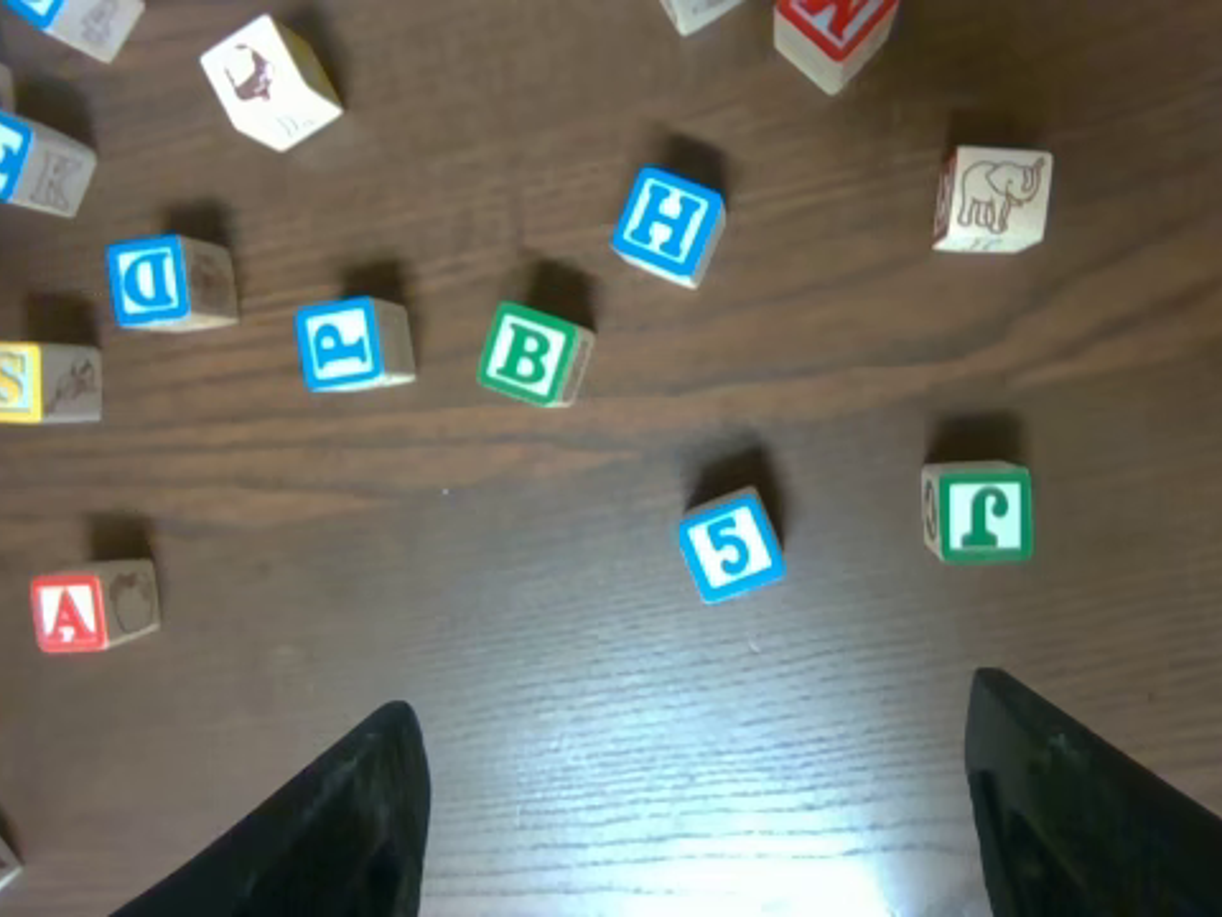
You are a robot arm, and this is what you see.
which way does the green block seen at (976,495) need to move to get to the blue-edged block seen at (726,536)? left or right?
[A] right
[B] left
[B]

With an aperture of 54 mm, is the gripper too narrow for the green block seen at (976,495)?
[A] No
[B] Yes
[A]

Is the blue-edged block seen at (726,536) narrower than a width of 63 mm?
[A] Yes
[B] No
[A]

